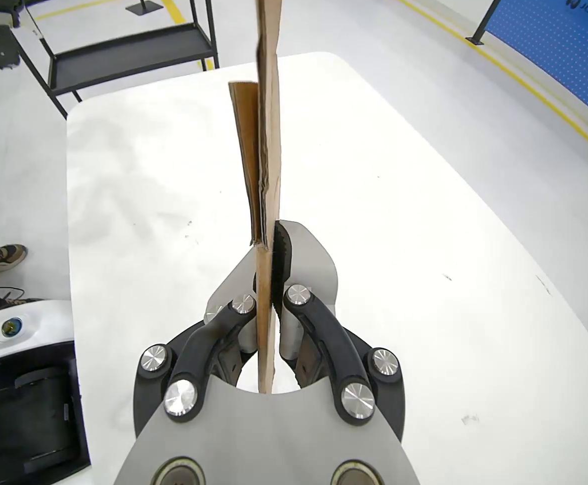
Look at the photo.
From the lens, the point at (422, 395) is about 262 millimeters away.
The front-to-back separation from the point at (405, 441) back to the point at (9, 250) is 615 millimeters.
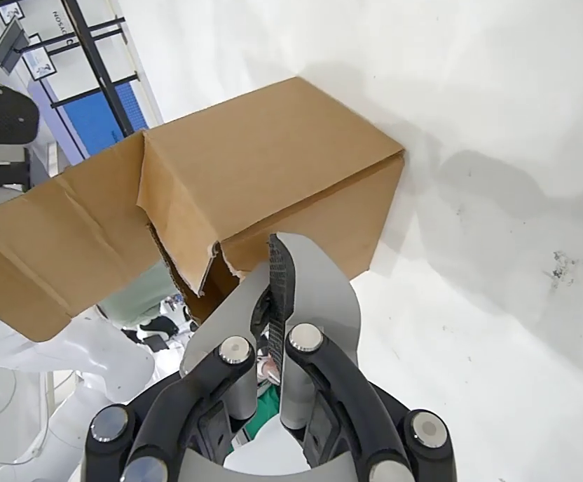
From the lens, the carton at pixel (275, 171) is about 128 millimeters away.
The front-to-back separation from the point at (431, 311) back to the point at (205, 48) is 110 millimeters.
